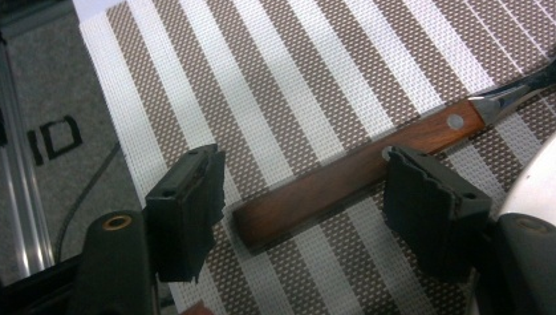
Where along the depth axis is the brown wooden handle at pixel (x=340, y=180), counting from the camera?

The depth is 105 millimeters.

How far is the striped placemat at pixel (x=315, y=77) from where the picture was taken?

About 124 millimeters from the camera.

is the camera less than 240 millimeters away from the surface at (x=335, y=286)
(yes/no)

Yes

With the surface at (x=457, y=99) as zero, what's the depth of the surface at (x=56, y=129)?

The surface at (x=56, y=129) is 700 millimeters farther back.

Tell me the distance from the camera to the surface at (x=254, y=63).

128 millimeters, roughly.

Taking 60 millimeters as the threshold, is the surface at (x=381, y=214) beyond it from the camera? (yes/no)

Yes

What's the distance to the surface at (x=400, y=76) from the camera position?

Roughly 121 millimeters from the viewpoint.

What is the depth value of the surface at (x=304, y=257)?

It's about 108 millimeters away.

